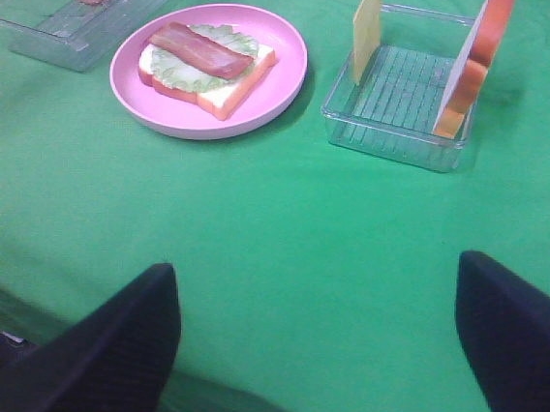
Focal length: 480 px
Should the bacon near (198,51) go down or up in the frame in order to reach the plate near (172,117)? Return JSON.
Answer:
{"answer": "down"}
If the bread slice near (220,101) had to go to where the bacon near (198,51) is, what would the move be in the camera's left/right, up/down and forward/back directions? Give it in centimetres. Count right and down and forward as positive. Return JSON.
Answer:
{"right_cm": -2.7, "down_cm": -5.6, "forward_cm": 2.8}
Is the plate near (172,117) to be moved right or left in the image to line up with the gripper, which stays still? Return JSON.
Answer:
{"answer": "right"}
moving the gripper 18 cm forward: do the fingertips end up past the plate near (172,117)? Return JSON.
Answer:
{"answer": false}
